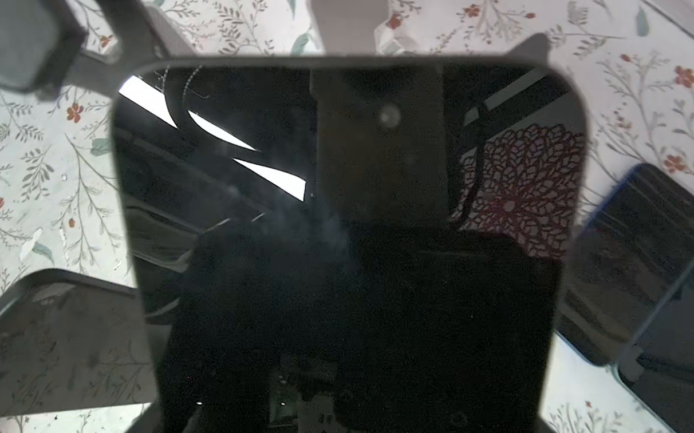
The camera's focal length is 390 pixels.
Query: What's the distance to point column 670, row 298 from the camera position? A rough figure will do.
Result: 29 centimeters
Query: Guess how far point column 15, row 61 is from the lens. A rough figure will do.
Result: 6 centimeters
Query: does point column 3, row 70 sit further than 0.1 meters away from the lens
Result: No
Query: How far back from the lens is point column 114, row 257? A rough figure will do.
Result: 34 centimeters
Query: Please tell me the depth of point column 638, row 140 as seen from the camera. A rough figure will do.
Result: 32 centimeters
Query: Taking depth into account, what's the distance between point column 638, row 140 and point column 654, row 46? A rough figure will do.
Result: 9 centimeters
